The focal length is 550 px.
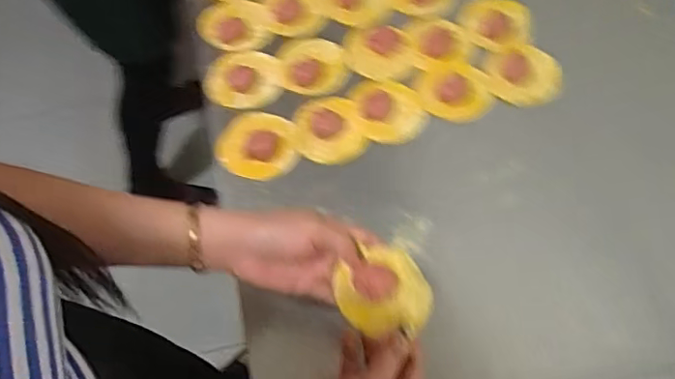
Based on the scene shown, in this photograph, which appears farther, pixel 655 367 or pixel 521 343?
pixel 521 343

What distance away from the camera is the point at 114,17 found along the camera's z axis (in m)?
0.999

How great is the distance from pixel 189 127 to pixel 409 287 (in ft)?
4.471

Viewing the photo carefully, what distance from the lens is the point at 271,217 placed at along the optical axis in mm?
422

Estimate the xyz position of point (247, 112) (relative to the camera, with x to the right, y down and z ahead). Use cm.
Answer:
(-10.4, -8.9, 63.3)

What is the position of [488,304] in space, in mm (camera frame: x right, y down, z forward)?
(149, 113, 542)

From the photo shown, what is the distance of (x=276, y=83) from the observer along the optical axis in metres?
0.650

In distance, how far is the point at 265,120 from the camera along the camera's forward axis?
0.623m

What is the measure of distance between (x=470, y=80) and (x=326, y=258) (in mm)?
312

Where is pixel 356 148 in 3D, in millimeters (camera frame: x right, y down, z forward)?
(21, -46, 609)

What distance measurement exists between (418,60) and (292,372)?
0.380 m

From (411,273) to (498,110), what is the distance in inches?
10.79

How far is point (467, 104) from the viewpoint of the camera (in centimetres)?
63.1

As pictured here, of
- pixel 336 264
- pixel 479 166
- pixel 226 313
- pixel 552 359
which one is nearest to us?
pixel 336 264

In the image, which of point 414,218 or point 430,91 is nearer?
point 414,218

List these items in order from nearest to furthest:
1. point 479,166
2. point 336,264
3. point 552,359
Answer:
1. point 336,264
2. point 552,359
3. point 479,166

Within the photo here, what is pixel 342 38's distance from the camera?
0.676m

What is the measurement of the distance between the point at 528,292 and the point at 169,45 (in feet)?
2.602

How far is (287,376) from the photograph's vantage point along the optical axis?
52.2cm

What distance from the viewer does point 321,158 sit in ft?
1.995

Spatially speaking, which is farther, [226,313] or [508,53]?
[226,313]

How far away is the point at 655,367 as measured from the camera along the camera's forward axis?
1.486 feet

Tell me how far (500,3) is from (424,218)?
1.039 ft
